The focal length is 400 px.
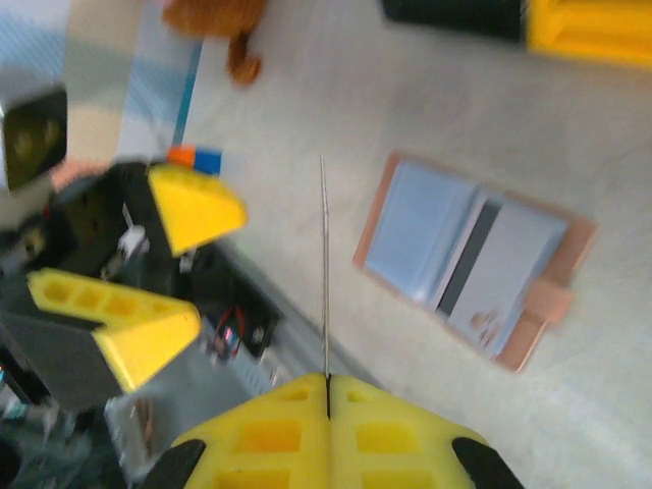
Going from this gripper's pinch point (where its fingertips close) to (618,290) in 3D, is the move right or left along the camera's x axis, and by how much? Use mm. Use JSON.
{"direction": "right", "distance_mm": 164}

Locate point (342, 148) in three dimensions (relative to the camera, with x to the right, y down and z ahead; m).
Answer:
(0.020, -0.092, 0.378)

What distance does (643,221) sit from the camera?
0.697 feet

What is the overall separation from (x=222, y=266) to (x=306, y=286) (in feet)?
0.485

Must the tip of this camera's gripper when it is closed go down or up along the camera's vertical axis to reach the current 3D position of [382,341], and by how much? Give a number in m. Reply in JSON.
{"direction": "down", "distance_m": 0.046}

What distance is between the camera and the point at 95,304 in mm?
154

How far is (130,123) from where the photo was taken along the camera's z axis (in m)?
0.643

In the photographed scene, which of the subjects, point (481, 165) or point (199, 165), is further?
point (199, 165)

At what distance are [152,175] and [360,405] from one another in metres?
0.209

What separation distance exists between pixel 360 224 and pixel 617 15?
22.1 centimetres

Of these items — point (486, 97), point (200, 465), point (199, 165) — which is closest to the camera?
point (200, 465)

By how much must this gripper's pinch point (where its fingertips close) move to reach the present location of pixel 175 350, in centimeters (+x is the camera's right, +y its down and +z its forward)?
(-6.1, 0.8, 7.2)

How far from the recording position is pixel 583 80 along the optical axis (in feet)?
0.768

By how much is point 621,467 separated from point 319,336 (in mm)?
245

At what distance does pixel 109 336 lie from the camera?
142 mm

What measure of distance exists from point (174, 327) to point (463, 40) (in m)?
0.277

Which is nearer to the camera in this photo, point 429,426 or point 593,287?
point 429,426

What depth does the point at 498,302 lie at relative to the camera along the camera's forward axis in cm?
25.2

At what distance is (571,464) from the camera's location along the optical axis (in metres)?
0.235

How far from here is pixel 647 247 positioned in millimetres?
211

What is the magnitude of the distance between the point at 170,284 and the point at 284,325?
0.420 ft

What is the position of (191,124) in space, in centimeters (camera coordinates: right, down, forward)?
(-20.1, -18.7, 61.6)

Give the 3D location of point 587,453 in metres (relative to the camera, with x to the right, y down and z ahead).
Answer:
(0.154, 0.120, 0.229)

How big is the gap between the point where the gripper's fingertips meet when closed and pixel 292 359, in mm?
344

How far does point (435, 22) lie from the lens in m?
0.272

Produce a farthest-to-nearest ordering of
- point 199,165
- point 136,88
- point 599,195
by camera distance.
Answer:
point 136,88 > point 199,165 > point 599,195

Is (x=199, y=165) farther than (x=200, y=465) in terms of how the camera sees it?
Yes
